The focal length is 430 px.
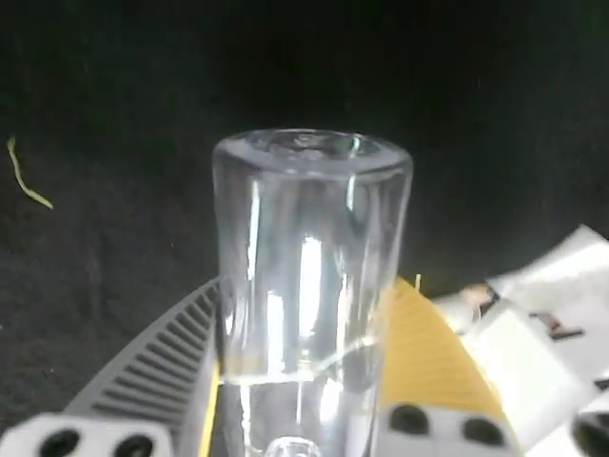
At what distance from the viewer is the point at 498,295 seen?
0.22m

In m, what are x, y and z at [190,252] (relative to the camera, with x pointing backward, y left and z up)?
(-0.160, 0.038, -0.011)

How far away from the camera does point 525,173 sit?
179 millimetres

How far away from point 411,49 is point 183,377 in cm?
11.8

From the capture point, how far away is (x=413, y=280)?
7.79 inches

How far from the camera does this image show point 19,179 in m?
0.13

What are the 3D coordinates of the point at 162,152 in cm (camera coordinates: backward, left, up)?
(-13.6, 4.1, 2.2)

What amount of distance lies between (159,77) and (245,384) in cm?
9.3

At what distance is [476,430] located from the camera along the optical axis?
0.09 m

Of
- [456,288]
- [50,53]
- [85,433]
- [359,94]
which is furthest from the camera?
[456,288]

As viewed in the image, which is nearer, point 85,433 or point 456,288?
point 85,433

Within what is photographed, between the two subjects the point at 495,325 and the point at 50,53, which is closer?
the point at 50,53

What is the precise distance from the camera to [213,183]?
0.471 feet

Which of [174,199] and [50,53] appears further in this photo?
[174,199]

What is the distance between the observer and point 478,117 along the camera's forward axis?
0.16 meters

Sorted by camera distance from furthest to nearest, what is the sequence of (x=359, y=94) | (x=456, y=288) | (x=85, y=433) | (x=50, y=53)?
(x=456, y=288), (x=359, y=94), (x=50, y=53), (x=85, y=433)

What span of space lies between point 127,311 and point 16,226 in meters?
0.05

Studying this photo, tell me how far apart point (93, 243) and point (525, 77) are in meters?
0.16

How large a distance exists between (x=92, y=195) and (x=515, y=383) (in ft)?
0.62

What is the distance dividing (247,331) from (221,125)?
0.06 m

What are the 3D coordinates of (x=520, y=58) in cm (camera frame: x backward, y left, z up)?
(-14.8, -7.7, 5.6)

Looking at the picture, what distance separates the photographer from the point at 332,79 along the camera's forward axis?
0.14 meters

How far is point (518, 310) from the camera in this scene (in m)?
0.21
